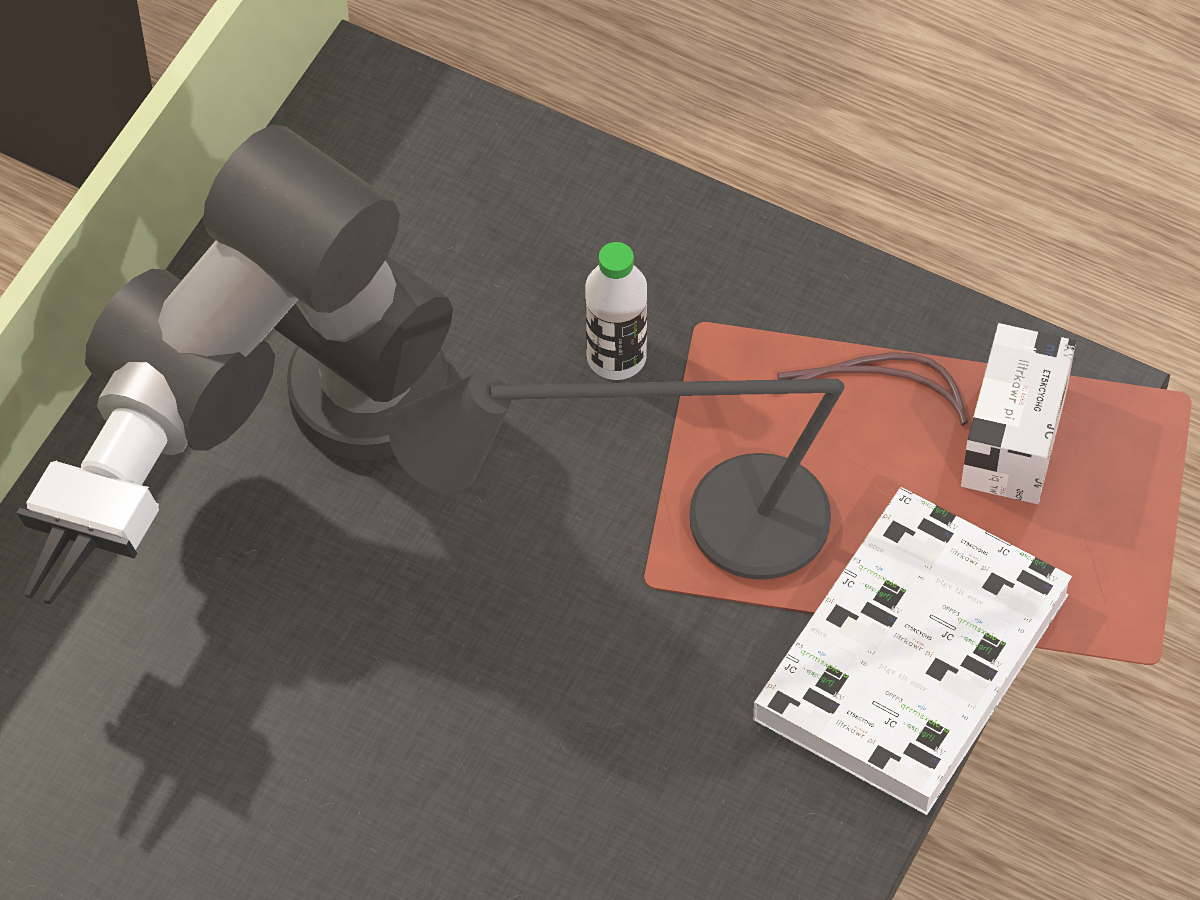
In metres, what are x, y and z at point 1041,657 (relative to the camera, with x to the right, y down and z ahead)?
(0.476, 0.224, 4.220)

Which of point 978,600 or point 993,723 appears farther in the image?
point 993,723

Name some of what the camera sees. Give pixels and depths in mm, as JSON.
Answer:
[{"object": "bottle", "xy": [616, 314], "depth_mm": 3438}]

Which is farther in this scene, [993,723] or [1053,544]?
[993,723]

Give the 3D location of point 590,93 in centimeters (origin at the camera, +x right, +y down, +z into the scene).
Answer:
(-1.1, -42.0, 461.2)

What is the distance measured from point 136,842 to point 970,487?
794mm

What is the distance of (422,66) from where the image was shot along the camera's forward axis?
3713 mm

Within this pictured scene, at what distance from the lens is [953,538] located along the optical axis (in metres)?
3.401

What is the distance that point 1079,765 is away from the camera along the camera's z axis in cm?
415.3

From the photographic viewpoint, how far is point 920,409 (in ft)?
11.513

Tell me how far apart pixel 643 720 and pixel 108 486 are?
1.638 ft

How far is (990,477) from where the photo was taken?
135.44 inches

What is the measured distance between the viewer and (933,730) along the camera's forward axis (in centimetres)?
330.5

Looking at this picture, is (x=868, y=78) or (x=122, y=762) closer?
(x=122, y=762)

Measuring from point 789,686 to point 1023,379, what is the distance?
0.351m

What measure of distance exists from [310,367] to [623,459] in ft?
0.956

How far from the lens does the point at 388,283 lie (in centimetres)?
333.6

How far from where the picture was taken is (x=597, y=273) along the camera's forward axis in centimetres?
342.9
